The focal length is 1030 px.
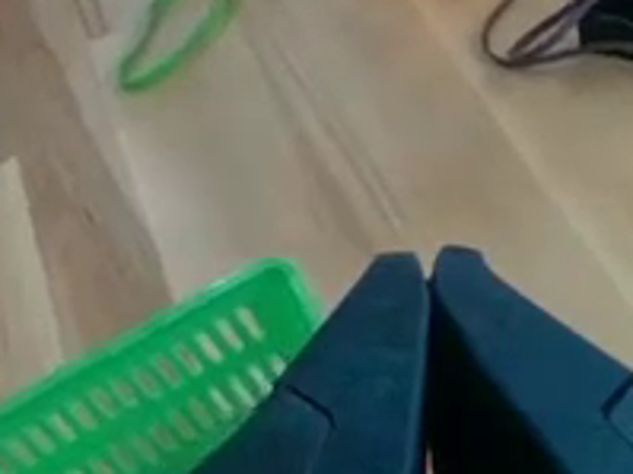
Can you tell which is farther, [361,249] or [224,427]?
[361,249]

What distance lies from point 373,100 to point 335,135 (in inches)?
0.83

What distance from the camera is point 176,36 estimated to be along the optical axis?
0.453 m

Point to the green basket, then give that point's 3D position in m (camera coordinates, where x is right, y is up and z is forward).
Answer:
(106, 421), at (-0.063, -0.054, 0.319)

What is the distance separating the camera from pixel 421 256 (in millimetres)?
357

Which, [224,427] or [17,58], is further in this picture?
[17,58]

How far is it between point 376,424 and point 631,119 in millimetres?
318

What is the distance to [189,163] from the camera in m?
0.410

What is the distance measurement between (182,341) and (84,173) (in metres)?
0.139

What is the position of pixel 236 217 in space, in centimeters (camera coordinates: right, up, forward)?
(-3.0, 0.8, 39.0)

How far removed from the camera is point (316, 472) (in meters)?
0.063

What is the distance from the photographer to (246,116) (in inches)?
16.36

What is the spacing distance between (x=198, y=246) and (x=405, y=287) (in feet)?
0.981

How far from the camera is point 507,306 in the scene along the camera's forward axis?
0.293ft

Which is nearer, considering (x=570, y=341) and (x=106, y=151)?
(x=570, y=341)

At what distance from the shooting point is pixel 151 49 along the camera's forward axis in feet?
1.486

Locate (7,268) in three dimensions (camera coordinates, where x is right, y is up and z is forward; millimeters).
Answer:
(-120, -12, 408)

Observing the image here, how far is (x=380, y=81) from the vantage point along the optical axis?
16.00 inches
